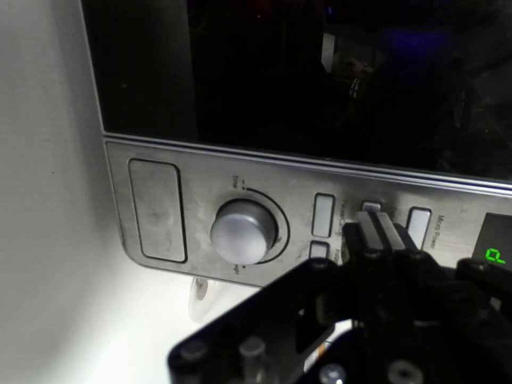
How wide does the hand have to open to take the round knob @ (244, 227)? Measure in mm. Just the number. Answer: 30
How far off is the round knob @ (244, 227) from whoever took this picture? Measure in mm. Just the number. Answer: 190
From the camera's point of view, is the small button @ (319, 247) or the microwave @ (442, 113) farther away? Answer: small button
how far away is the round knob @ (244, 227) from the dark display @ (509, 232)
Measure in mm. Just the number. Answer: 121
